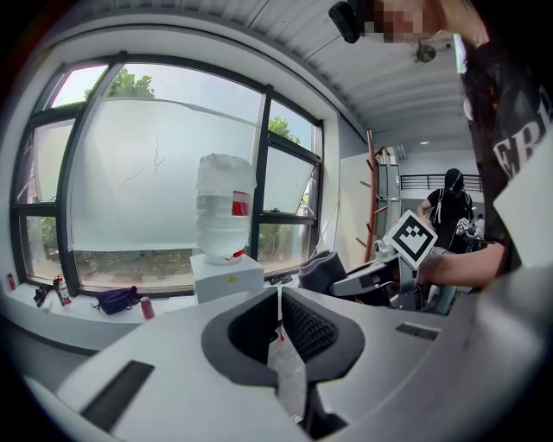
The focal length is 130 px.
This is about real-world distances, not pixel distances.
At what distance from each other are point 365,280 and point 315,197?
1616 millimetres

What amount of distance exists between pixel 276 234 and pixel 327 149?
1.324m

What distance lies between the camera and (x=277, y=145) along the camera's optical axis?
1.259 metres

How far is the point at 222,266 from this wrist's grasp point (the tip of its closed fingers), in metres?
0.506

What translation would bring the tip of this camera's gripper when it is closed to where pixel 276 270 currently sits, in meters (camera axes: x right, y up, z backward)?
(-0.028, -0.520, -1.395)

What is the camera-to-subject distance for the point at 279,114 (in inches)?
51.56

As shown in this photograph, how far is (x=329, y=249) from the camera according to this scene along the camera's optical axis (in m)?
1.562

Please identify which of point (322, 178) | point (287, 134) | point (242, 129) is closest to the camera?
point (242, 129)

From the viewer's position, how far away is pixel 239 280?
1.666 ft

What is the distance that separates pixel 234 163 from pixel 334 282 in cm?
54.0

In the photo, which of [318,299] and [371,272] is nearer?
[318,299]

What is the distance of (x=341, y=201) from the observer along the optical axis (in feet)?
4.750

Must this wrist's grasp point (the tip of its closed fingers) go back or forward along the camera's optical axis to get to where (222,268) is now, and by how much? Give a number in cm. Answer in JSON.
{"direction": "forward", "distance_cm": 39.1}

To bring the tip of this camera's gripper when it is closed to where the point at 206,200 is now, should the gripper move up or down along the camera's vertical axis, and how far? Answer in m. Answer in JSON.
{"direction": "up", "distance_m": 0.141}

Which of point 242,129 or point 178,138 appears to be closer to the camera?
point 178,138

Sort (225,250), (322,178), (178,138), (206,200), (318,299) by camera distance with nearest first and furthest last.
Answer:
(318,299)
(206,200)
(225,250)
(178,138)
(322,178)

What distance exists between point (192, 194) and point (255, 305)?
1.123 metres

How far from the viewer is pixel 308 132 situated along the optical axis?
162.4 cm

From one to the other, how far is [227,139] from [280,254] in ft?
4.422

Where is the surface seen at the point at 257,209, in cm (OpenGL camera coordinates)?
(-18.9, 12.3, -117.8)

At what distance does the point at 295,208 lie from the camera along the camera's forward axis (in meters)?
1.552

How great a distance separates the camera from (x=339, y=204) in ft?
4.842

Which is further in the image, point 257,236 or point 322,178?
point 322,178

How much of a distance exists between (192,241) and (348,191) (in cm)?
165.8

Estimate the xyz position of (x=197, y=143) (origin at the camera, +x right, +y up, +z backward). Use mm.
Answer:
(-676, 661, -889)

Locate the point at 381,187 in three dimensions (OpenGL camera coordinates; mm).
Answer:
(1217, 416, -1287)

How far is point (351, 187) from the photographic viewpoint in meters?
1.354
